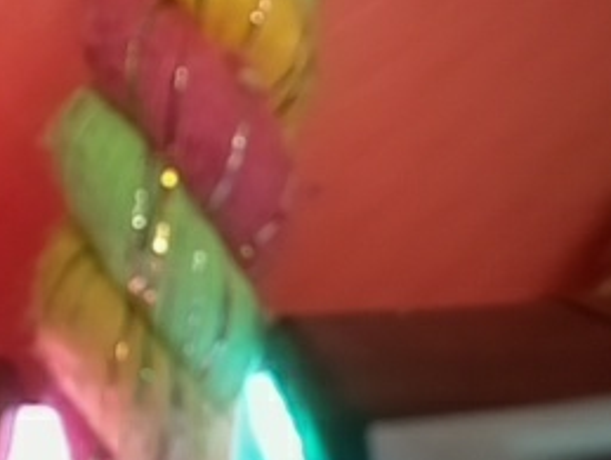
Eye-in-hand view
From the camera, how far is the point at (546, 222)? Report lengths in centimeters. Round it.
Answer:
~13 cm
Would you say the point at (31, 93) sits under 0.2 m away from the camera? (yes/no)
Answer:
Yes
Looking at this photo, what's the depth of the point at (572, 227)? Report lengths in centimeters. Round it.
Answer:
~13 cm
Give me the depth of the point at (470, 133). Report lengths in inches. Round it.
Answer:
~5 in
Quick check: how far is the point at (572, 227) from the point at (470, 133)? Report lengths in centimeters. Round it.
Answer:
~2 cm
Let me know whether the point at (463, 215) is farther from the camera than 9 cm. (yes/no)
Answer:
Yes
